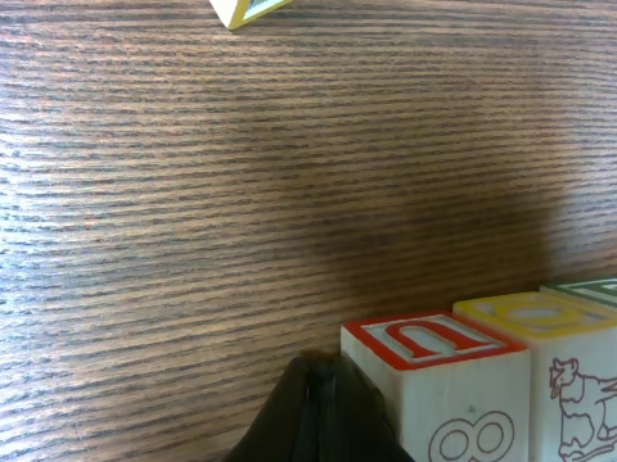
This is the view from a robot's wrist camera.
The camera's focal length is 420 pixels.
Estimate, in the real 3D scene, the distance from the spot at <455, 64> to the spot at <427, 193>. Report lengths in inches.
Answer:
Around 1.3in
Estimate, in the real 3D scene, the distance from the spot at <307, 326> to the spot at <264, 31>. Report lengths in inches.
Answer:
Around 2.6in
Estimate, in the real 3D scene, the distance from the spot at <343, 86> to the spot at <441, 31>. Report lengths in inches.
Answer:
Around 1.2in
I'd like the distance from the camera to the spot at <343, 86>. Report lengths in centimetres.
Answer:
Around 9.7cm
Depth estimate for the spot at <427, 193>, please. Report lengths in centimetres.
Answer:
Around 10.6cm
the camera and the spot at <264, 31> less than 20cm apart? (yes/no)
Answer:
Yes
